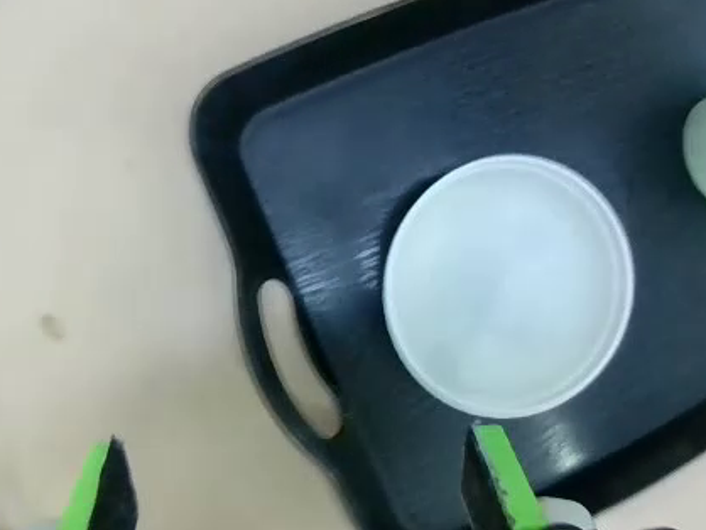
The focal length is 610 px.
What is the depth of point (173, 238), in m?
0.313
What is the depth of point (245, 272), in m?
0.289
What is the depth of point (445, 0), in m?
0.290
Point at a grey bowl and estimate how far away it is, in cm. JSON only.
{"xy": [509, 281], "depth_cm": 27.0}
